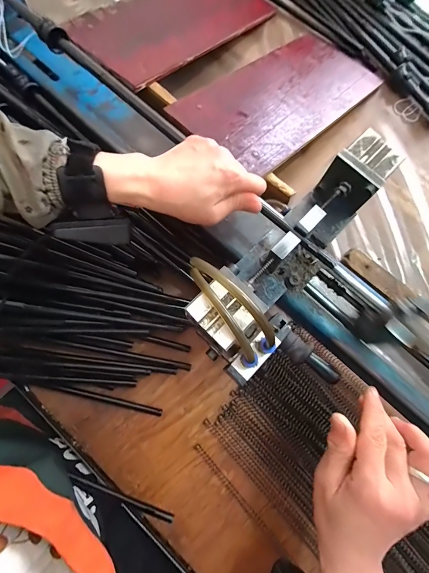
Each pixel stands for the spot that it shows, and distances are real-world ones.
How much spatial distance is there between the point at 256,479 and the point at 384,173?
0.378 m

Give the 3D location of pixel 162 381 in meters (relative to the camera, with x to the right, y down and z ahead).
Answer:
(-0.070, 0.127, 0.390)

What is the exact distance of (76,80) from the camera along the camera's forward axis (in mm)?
399

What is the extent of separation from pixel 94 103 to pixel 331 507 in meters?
0.528

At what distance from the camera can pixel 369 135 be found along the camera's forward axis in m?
0.304

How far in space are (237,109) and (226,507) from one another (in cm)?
52.7

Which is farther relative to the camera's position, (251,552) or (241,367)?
(251,552)

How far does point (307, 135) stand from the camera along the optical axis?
427 mm

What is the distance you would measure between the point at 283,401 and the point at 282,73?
1.644 feet

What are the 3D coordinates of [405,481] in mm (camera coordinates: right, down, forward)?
(153, 155, 232)

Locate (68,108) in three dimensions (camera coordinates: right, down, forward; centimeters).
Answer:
(-20.2, -24.7, 40.3)

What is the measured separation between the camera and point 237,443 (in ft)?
1.212

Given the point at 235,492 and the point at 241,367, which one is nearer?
the point at 241,367

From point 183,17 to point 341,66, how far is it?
28.5 cm

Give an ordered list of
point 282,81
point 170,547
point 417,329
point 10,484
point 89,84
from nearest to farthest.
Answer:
point 10,484 < point 417,329 < point 170,547 < point 89,84 < point 282,81

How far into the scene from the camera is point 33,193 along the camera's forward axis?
0.219 metres

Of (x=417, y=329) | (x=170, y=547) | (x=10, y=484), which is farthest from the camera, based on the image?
(x=170, y=547)

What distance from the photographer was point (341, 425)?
0.249 meters

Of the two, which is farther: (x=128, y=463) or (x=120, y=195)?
(x=128, y=463)

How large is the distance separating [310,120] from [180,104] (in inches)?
7.63

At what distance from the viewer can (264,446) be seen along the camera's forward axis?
1.202 feet

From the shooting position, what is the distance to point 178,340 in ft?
1.313

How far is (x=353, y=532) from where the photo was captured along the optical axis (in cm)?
23.0
